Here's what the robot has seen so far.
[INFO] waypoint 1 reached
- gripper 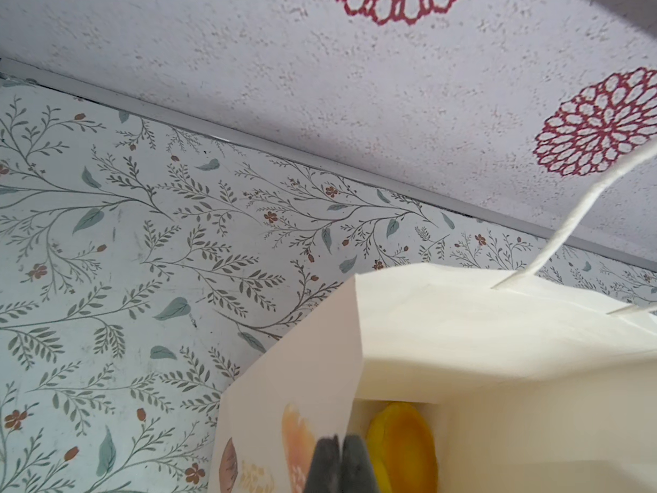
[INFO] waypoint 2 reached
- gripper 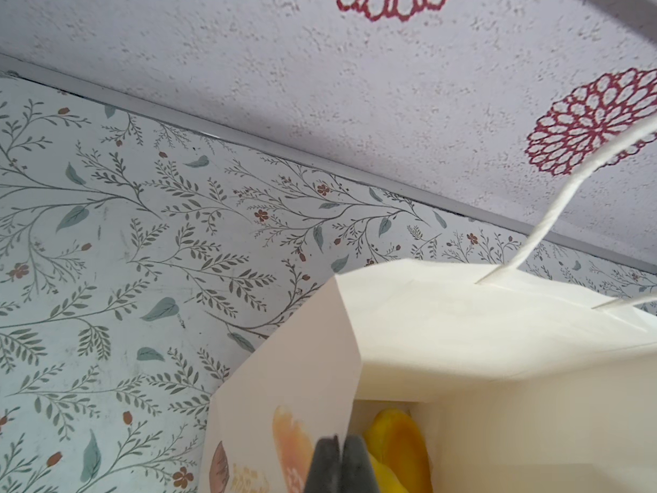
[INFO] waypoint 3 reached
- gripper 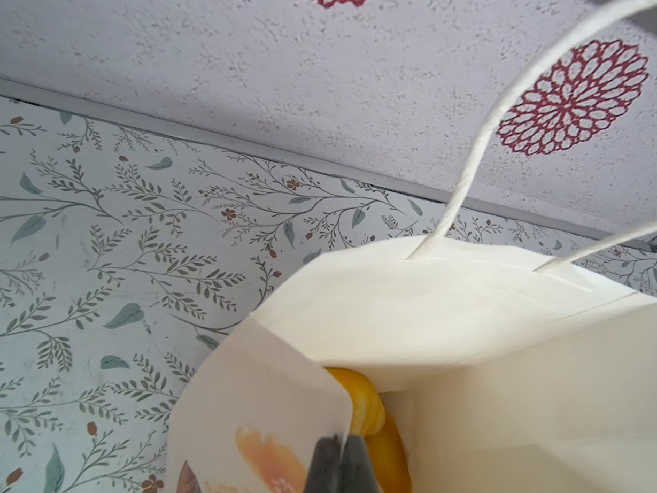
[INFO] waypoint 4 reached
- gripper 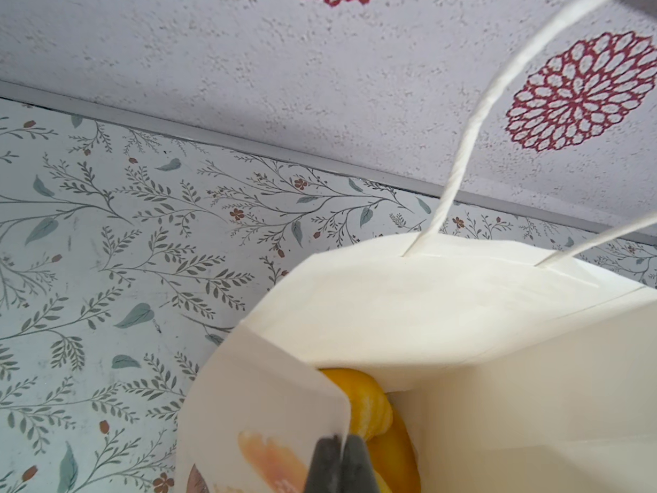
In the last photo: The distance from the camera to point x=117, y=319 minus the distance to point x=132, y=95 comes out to -11.0 centimetres.
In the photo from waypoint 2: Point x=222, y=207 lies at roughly 41.0 centimetres from the camera.
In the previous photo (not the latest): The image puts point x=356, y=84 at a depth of 43.4 centimetres.
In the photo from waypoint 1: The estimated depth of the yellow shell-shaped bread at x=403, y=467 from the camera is 27.7 centimetres.
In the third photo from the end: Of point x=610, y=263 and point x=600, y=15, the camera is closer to point x=600, y=15.
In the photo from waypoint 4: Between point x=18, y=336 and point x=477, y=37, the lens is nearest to point x=18, y=336.
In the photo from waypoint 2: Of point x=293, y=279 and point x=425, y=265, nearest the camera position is point x=425, y=265.
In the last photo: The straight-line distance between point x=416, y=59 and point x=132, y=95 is 33.8 centimetres.
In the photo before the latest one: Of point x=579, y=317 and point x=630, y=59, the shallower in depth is point x=579, y=317.
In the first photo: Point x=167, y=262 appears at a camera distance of 36.7 centimetres.
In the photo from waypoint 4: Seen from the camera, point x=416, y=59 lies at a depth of 40.8 centimetres.
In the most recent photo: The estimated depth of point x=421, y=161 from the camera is 54.0 centimetres.
